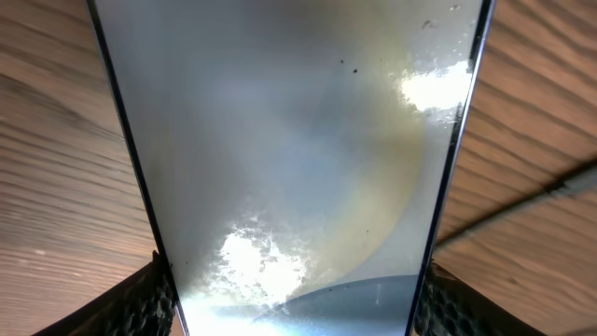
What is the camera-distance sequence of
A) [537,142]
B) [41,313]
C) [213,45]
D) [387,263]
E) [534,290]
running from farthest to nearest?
[534,290] → [41,313] → [537,142] → [387,263] → [213,45]

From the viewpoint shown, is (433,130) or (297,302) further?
(297,302)

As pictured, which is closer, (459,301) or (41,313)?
(459,301)

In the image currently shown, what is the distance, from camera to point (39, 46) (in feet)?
0.25

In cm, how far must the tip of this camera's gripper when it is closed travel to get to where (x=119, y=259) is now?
8.8

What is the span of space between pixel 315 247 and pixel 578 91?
10.9 cm

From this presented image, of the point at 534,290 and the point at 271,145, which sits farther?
the point at 534,290

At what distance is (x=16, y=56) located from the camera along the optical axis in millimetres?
76

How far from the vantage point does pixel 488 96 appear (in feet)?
0.34

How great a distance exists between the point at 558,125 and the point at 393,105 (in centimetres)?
9.2

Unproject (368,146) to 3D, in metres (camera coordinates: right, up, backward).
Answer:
(0.016, 0.005, -0.071)

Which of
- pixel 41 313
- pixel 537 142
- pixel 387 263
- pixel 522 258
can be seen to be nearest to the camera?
pixel 387 263

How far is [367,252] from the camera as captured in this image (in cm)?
8.4

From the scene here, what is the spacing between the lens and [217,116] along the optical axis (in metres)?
0.07

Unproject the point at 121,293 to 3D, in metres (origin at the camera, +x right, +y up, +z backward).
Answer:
(-0.041, -0.029, -0.069)

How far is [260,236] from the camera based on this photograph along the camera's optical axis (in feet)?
0.27

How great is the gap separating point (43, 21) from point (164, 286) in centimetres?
7.4

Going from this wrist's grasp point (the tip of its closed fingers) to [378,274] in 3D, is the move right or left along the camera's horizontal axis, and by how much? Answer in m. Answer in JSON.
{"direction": "right", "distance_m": 0.024}

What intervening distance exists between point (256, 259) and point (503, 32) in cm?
9.7

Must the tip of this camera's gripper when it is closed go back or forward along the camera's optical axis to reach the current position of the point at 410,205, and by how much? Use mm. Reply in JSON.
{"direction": "back", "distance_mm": 17}

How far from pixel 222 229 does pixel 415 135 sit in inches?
2.12

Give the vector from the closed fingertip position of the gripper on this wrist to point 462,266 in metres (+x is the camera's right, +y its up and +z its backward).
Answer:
(0.098, -0.024, -0.084)

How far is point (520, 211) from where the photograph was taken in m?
0.15

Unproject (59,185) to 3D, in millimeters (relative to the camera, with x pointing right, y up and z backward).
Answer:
(-83, -6, -103)

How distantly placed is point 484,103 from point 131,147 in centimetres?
11.0

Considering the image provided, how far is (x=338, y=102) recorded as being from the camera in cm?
6.7

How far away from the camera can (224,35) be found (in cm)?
6.2
